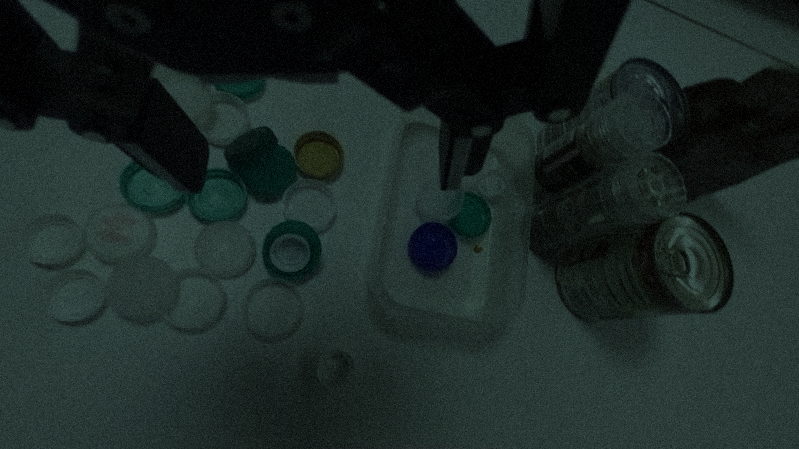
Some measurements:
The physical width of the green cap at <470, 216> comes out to 1 inch.
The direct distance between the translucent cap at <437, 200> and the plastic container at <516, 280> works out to 4 inches.
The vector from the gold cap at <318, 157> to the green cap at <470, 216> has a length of 5 inches.
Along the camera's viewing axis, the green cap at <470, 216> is 14 inches out.
